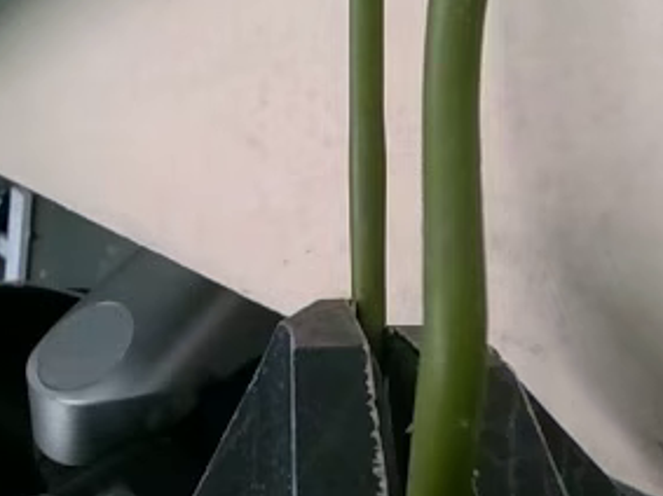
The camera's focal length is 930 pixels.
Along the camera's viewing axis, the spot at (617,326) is 11.0 cm out.
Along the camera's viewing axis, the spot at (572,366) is 11.4 cm out.
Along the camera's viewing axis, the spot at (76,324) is 46.9 cm out.
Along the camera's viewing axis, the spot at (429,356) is 6.3 cm out.
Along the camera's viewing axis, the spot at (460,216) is 6.4 cm out.
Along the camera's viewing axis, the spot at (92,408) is 42.8 cm out.
